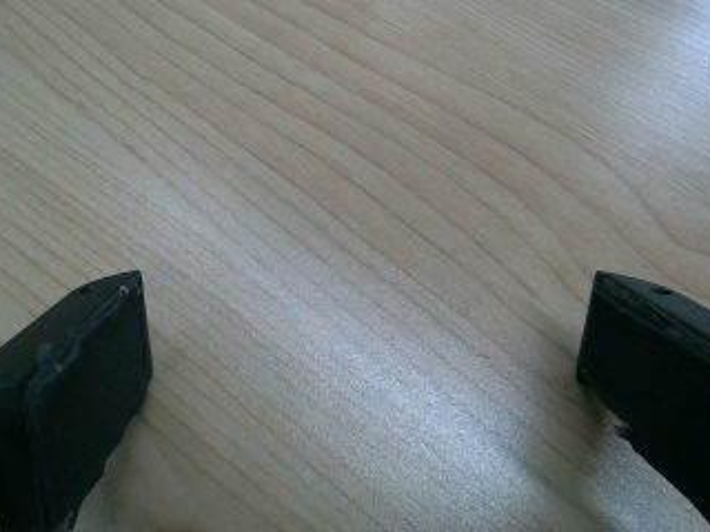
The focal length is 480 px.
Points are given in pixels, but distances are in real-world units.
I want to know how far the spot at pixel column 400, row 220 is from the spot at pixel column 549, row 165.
approximately 4.3 cm
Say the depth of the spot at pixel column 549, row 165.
approximately 12.9 cm
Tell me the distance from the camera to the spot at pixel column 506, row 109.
approximately 13.7 cm
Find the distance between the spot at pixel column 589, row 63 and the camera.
approximately 14.7 cm
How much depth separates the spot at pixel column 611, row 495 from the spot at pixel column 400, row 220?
approximately 2.5 cm
